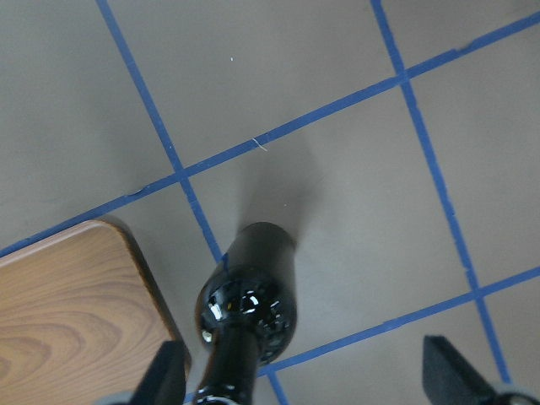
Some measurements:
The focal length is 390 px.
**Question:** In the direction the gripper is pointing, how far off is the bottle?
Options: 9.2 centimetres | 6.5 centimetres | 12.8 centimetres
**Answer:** 9.2 centimetres

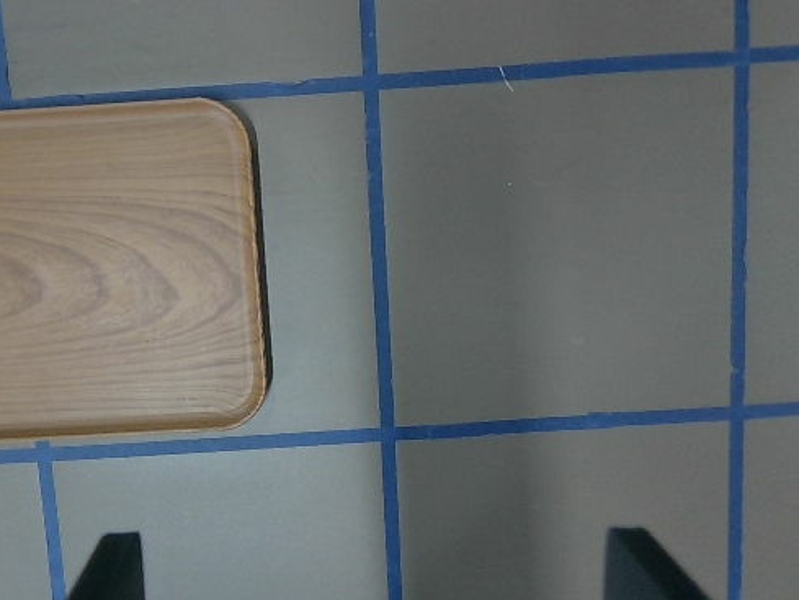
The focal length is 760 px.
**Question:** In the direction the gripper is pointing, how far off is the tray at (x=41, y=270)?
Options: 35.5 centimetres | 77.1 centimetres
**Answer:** 35.5 centimetres

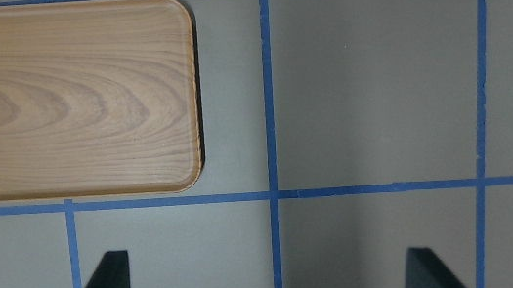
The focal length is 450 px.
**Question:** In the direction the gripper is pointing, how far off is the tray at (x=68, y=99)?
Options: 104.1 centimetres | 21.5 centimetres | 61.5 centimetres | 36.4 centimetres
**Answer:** 36.4 centimetres

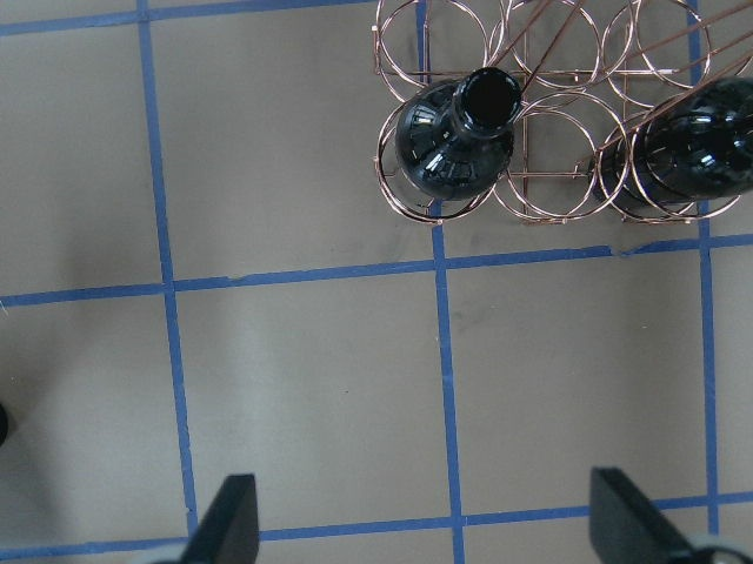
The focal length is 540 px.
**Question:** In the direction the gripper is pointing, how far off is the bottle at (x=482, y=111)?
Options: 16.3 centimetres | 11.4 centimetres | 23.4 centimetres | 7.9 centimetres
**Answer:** 7.9 centimetres

